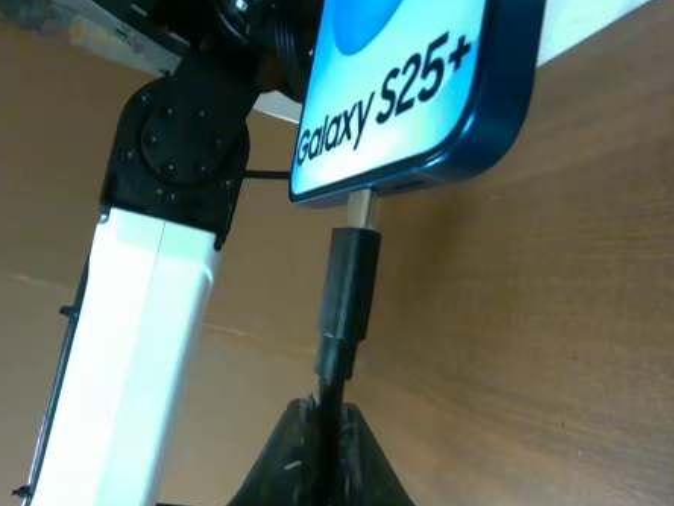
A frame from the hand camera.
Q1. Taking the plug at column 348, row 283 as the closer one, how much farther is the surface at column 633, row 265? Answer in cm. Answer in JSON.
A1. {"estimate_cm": 31.2}

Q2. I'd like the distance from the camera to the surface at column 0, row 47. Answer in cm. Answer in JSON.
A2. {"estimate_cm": 78.3}

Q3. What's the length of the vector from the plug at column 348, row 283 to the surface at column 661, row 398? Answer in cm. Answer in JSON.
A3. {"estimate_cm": 35.6}

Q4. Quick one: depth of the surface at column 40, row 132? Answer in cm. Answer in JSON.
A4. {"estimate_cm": 78.1}

